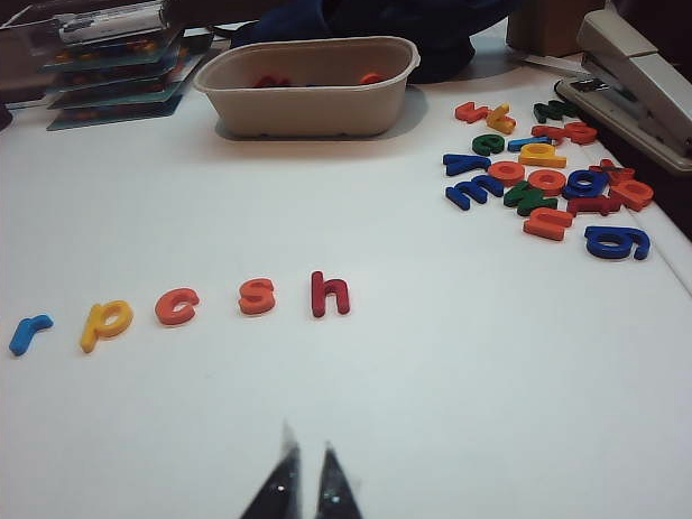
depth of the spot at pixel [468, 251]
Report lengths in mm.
300 mm

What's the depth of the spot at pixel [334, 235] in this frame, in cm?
33 cm

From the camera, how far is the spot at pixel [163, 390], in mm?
250 mm

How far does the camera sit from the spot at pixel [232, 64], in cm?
48 cm

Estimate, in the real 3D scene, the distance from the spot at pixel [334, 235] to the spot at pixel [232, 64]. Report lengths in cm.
25 cm

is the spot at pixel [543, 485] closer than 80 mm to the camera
No

